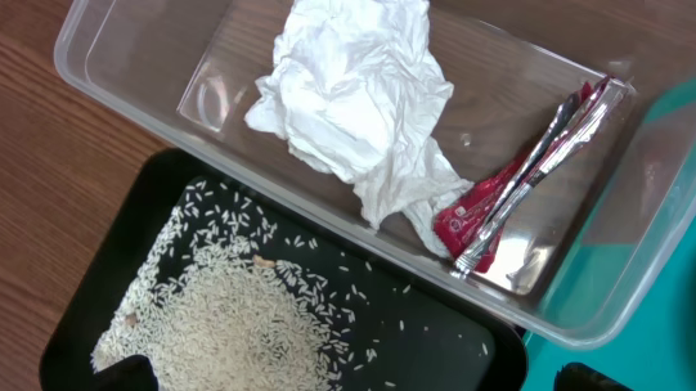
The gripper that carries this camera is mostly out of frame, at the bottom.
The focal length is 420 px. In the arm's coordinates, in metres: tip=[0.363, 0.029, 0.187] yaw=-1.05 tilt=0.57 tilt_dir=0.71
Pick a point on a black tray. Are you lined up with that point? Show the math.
Black tray: at (414, 347)
Spot straight below the gripper: (389, 310)
Error right in the image ≈ 0.018 m
Error up in the image ≈ -0.025 m
Image right, in the arm's axes = (cos(yaw), sin(yaw)) = (cos(-1.05), sin(-1.05)) = (0.498, -0.867)
Image up, in the arm's axes = (-sin(yaw), cos(yaw)) = (0.867, 0.498)
Move = error right * image right + error up * image up = 0.018 * (0.498, -0.867) + (-0.025) * (0.867, 0.498) = (-0.013, -0.028) m
Target = tip + move = (0.363, 0.029) + (-0.013, -0.028) = (0.350, 0.001) m
Distance to move = sqrt((-0.013)^2 + (-0.028)^2) = 0.031 m
Lined up (within 0.02 m)? 0.031 >= 0.02, so no
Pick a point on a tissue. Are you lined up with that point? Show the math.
Tissue: at (354, 90)
Spot straight below the gripper: (389, 310)
Error right in the image ≈ -0.021 m
Error up in the image ≈ 0.141 m
Image right, in the arm's axes = (cos(yaw), sin(yaw)) = (cos(-1.05), sin(-1.05)) = (0.498, -0.867)
Image up, in the arm's axes = (-sin(yaw), cos(yaw)) = (0.867, 0.498)
Move = error right * image right + error up * image up = -0.021 * (0.498, -0.867) + 0.141 * (0.867, 0.498) = (0.112, 0.088) m
Target = tip + move = (0.363, 0.029) + (0.112, 0.088) = (0.475, 0.117) m
Distance to move = sqrt(0.112^2 + 0.088^2) = 0.142 m
Lined up (within 0.02 m)? 0.142 >= 0.02, so no
